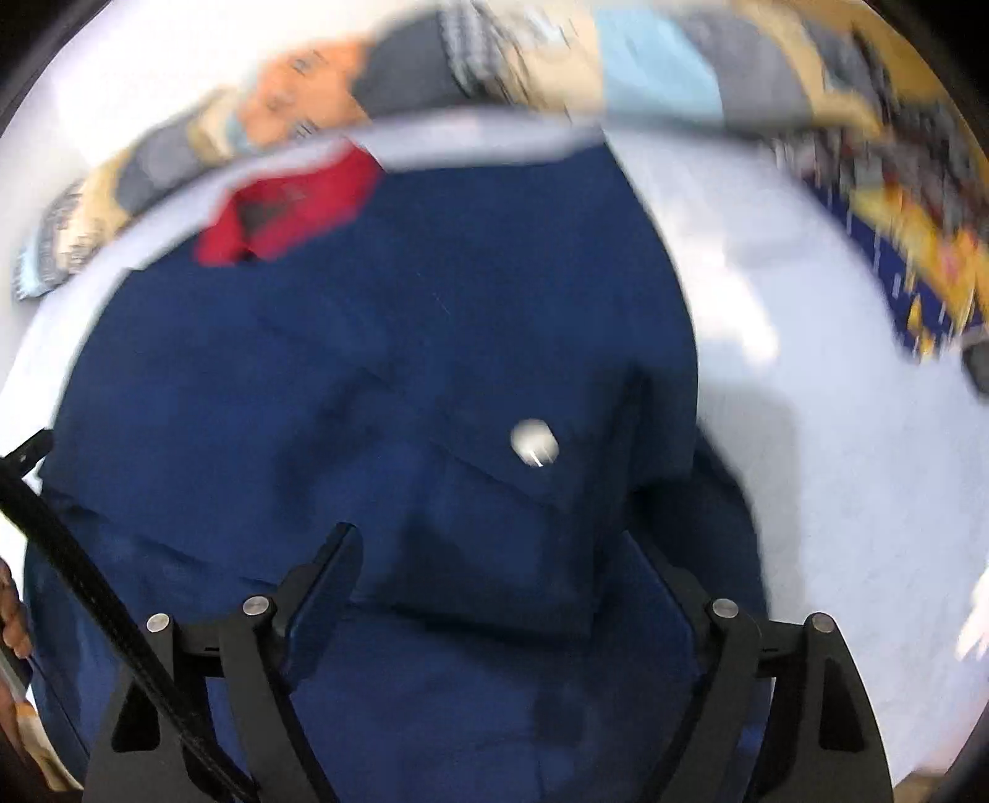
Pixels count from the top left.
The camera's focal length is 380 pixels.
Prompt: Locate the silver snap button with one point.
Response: (534, 441)

